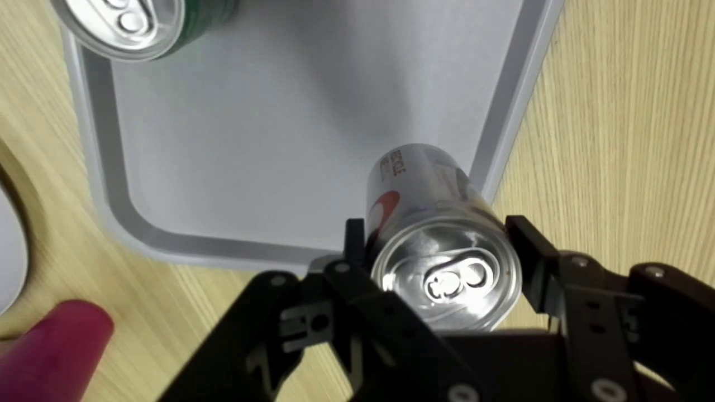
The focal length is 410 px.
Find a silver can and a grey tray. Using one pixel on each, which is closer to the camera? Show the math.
Silver can: pixel (443, 254), depth ≈ 14.6 cm
Grey tray: pixel (239, 130), depth ≈ 30.2 cm
Compare the depths: 14.6 < 30.2
Closer to the camera: silver can
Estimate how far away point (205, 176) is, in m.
0.32
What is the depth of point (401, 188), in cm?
16.8
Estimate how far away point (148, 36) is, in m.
0.17
